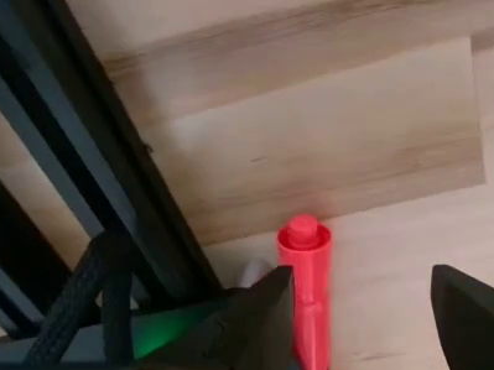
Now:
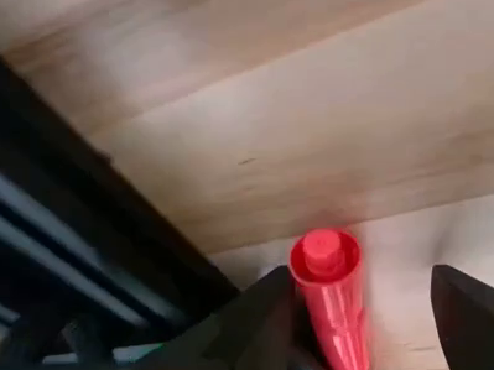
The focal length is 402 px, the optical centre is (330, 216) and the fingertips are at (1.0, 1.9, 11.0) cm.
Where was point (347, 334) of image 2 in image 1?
[314, 313]
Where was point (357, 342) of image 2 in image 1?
[322, 330]
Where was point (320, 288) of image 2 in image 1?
[300, 256]
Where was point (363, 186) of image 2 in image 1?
[334, 184]
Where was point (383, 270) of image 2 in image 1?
[342, 265]
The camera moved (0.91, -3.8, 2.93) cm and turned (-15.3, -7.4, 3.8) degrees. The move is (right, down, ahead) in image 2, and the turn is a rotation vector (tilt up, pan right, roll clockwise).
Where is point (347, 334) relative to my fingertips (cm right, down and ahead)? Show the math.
Same point in image 1: (314, 313)
Lens distortion: small
With the camera's turn undone = (314, 313) rotated by (15.3, 7.4, -3.8) degrees = (369, 203)
Parallax in y = 203 - 334 = -131 px
Pixels from centre = 203 - 216 = -13 px
Depth = (focal length · move down - pixels from centre · move ahead) / parallax = (402 · (-3.8) - (-13) · 2.93) / (-131) = (-1527.6 - (-38.09)) / (-131) = -1489.51 / (-131) = 11.4 cm
Right of the camera = (x - centre x) · depth / focal length = (347 - 330) · 11.4 / 402 = 0.5 cm
Down from the camera = (y - centre y) · depth / focal length = (334 - 216) · 11.4 / 402 = 3.3 cm
From the fingertips = (right, down, depth) - fingertips = (0.5, 3.3, 11.4) - (1.0, 1.9, 11.0) = (-0.5, 1.4, 0.4) cm
Would closing now pinch that exact spot? maybe
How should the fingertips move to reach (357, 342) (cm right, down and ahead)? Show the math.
Same point in image 1: (322, 330)
Lens distortion: small
With the camera's turn undone = (322, 330) rotated by (15.3, 7.4, -3.8) degrees = (378, 219)
Parallax in y = 219 - 342 = -123 px
Pixels from centre = 219 - 216 = 3 px
Depth = (focal length · move down - pixels from centre · move ahead) / parallax = (402 · (-3.8) - 3 · 2.93) / (-123) = (-1527.6 - 8.79) / (-123) = -1536.39 / (-123) = 12.5 cm
Right of the camera = (x - centre x) · depth / focal length = (357 - 330) · 12.5 / 402 = 0.8 cm
Down from the camera = (y - centre y) · depth / focal length = (342 - 216) · 12.5 / 402 = 3.9 cm
From the fingertips = (right, down, depth) - fingertips = (0.8, 3.9, 12.5) - (1.0, 1.9, 11.0) = (-0.2, 2.0, 1.5) cm
Would closing now pinch that exact spot? no
